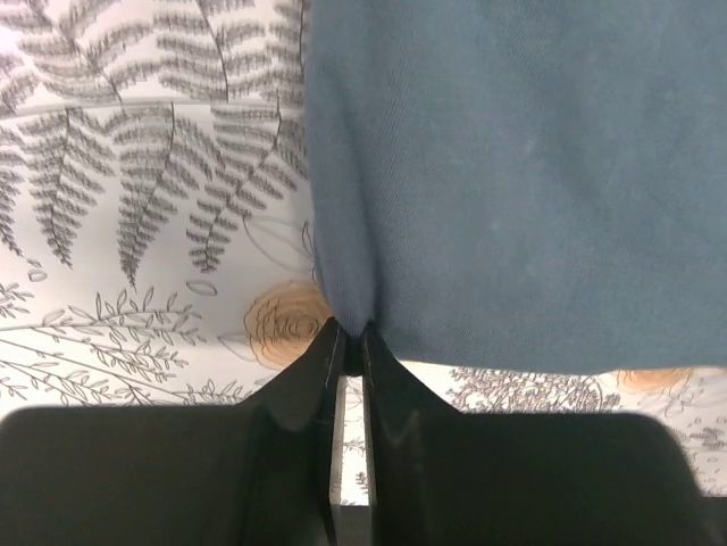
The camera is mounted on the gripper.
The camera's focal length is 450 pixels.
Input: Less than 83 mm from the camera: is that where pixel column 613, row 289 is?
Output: No.
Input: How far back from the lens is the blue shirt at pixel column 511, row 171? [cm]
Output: Approx. 11.1 cm.
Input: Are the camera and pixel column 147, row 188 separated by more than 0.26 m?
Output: No.
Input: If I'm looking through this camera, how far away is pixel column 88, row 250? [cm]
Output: Approx. 12.5 cm.
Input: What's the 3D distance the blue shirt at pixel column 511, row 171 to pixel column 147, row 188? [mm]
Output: Approx. 94 mm.
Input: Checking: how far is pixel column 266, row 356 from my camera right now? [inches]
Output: Approx. 6.1 in.
